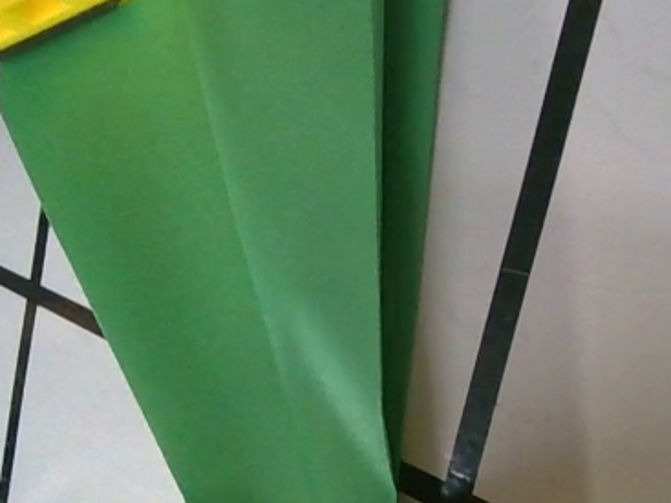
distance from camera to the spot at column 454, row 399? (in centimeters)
9.0 cm

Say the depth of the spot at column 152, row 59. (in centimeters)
12.5 cm

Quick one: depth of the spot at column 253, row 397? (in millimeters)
108 mm

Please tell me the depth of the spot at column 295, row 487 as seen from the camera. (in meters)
0.102 m

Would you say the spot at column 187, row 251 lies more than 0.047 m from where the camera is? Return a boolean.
True

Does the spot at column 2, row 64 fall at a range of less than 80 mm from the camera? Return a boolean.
False

